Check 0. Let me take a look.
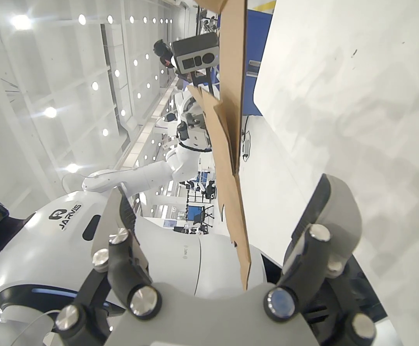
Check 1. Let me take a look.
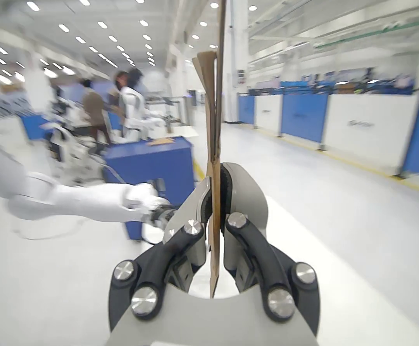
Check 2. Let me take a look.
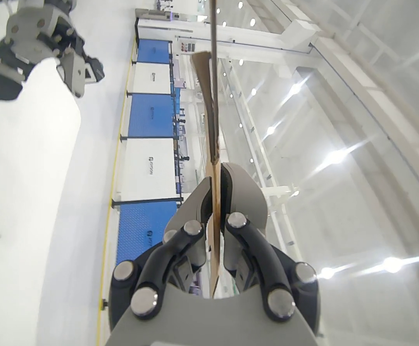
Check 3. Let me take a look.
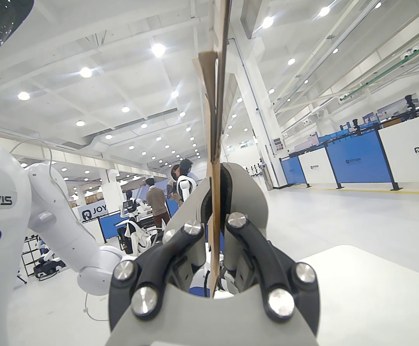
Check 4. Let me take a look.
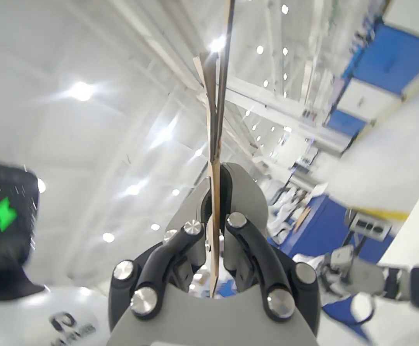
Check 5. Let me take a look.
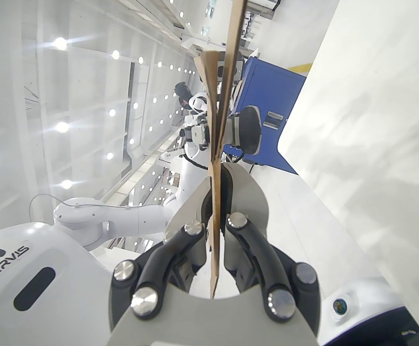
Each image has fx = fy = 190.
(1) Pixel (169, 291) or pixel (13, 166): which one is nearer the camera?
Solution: pixel (169, 291)
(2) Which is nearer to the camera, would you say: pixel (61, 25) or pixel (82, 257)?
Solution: pixel (82, 257)
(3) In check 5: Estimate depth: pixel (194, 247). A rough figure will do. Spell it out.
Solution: eight centimetres
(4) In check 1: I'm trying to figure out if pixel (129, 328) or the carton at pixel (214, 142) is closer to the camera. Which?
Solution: pixel (129, 328)
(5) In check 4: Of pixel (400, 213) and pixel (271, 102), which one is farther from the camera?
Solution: pixel (271, 102)
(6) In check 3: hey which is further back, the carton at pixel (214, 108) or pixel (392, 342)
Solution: pixel (392, 342)
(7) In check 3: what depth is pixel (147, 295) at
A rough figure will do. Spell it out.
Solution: six centimetres
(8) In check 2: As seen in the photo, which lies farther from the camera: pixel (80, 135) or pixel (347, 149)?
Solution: pixel (347, 149)
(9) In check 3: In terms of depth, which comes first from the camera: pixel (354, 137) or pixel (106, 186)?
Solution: pixel (354, 137)
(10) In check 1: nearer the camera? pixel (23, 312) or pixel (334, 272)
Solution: pixel (334, 272)
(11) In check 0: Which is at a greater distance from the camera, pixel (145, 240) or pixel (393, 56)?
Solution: pixel (145, 240)
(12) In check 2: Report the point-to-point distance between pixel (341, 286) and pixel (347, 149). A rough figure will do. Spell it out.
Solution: two hundred sixty-three centimetres
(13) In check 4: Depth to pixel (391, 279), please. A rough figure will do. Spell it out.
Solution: twenty-four centimetres
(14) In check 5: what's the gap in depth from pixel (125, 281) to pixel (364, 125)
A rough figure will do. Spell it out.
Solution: twenty-four centimetres
